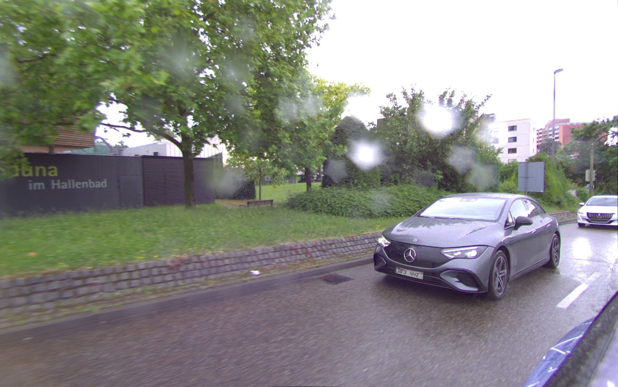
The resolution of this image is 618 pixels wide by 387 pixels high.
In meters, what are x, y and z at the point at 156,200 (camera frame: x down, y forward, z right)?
(0.67, 20.98, -9.73)

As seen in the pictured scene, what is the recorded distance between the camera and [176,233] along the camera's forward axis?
19.6ft

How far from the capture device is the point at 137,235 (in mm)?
5530

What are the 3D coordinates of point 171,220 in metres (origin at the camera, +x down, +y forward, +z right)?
(0.65, 7.11, -2.97)

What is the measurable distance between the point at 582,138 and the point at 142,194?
47.4 metres

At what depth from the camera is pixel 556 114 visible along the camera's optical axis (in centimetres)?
2367

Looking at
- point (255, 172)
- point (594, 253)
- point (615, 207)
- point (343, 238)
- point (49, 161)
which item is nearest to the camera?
point (343, 238)

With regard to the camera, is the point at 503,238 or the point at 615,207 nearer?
the point at 503,238

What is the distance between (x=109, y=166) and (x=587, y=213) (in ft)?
81.2

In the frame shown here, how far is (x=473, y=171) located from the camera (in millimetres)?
15080

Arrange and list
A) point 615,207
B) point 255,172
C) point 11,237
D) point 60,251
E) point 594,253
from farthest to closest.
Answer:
point 255,172, point 615,207, point 594,253, point 11,237, point 60,251

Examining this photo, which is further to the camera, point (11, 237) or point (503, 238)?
point (11, 237)

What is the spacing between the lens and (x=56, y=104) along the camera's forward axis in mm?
6507

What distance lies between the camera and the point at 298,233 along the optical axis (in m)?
7.14

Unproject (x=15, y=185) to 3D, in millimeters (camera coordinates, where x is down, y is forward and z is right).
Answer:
(-183, 15560, -14096)

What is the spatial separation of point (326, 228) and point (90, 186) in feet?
53.8

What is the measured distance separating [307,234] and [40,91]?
739 centimetres

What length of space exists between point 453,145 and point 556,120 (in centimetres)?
1449

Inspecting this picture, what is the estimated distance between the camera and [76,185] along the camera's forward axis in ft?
57.5

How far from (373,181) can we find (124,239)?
853 cm

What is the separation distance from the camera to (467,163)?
14.7 meters

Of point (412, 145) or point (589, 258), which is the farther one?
point (412, 145)

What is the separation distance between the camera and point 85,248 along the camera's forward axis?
4668mm
